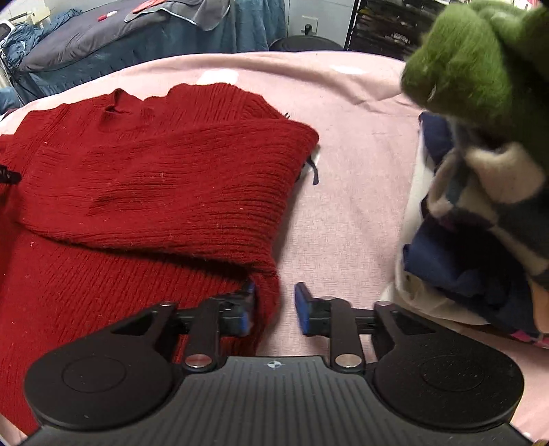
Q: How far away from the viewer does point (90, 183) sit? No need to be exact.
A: Roughly 24 cm.
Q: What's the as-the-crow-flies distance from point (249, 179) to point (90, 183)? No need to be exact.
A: Roughly 20 cm.
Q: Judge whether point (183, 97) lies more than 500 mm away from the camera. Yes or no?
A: No.
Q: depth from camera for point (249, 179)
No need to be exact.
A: Roughly 20 cm.
